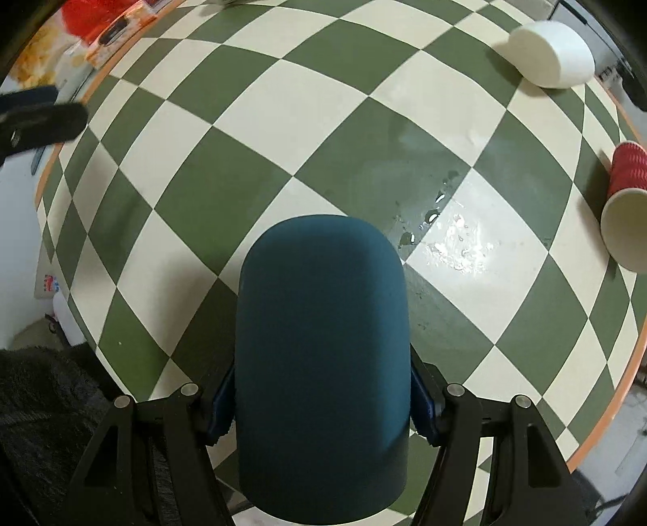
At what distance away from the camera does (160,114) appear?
0.530 ft

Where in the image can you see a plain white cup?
[552,55]

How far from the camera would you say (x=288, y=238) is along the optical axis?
0.086 metres

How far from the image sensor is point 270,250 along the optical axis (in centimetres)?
8.6

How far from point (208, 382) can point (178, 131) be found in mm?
194

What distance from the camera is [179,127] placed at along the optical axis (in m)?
0.158

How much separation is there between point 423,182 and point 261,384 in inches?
5.49

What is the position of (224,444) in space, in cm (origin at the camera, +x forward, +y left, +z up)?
(15.3, 7.7, -13.4)

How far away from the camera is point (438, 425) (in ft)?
0.206

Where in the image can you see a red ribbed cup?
(624,211)

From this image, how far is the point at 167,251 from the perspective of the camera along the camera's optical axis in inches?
6.21

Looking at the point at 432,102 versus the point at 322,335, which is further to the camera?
the point at 432,102

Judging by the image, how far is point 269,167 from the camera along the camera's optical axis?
149mm

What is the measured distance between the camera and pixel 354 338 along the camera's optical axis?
73mm

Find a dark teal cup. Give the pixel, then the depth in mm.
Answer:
[323,356], 71 mm

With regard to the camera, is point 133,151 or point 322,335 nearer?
point 322,335

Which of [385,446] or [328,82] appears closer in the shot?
[385,446]

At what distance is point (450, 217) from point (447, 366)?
93 millimetres

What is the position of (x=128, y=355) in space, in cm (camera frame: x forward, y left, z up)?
(16.4, 17.2, -7.2)

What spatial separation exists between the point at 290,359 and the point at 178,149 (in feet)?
0.607

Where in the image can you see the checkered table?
(251,161)
